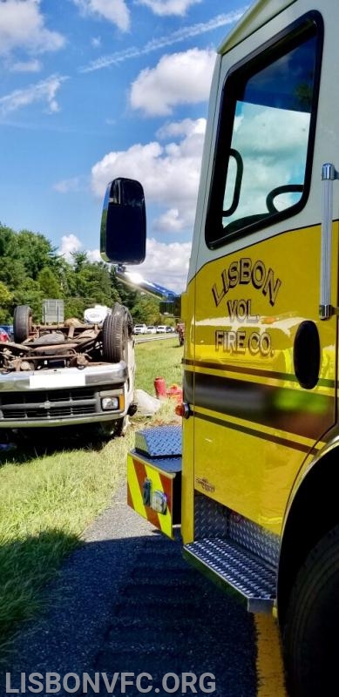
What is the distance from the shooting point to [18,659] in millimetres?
2914

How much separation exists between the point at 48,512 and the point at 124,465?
5.66 ft

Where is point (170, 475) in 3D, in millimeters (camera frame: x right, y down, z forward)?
(4, 623, 3172)

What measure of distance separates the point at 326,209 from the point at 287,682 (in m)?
1.55

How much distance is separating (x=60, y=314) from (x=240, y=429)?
9515 millimetres

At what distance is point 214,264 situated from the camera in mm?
2795

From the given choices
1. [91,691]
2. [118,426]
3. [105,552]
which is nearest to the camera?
[91,691]

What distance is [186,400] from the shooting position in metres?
3.15

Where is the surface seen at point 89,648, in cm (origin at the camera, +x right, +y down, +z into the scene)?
(-37, 140, 300)

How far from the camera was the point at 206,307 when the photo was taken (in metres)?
2.88

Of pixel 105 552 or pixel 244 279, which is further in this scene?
pixel 105 552

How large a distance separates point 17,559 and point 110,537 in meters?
0.86

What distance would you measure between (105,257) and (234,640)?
193 cm

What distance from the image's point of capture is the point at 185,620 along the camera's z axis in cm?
329

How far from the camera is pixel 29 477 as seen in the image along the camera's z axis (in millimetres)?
6039

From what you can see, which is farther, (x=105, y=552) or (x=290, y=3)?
(x=105, y=552)

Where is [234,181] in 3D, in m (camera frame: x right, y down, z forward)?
(0.28, -0.71, 2.74)

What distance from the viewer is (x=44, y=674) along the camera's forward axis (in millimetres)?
2811

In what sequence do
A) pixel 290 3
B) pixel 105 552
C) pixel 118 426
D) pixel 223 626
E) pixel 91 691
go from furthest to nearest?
1. pixel 118 426
2. pixel 105 552
3. pixel 223 626
4. pixel 91 691
5. pixel 290 3

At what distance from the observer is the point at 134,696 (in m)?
2.67

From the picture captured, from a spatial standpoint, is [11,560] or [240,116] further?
[11,560]

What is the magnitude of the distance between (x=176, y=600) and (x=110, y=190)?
7.25ft

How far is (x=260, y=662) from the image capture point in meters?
2.88
